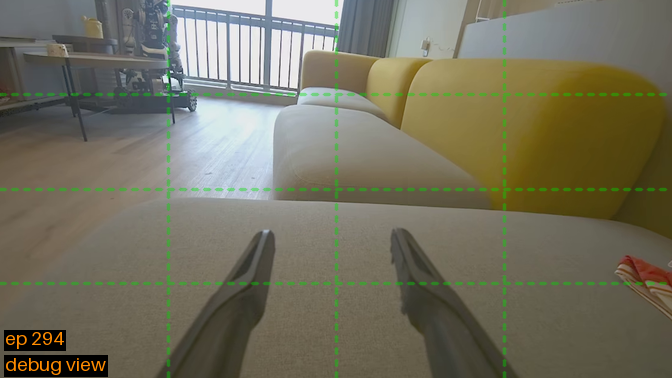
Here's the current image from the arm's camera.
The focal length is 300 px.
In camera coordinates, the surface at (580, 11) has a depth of 1004 millimetres.
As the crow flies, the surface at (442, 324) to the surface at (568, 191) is 874 millimetres.
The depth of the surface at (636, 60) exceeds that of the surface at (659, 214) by 110 millimetres.
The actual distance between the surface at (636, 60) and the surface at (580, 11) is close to 318 millimetres.
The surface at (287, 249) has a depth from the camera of 348 millimetres.
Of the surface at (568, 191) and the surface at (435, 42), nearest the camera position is the surface at (568, 191).
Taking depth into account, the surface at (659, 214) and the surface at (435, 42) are 1860 millimetres apart.
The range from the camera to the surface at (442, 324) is 66 millimetres.
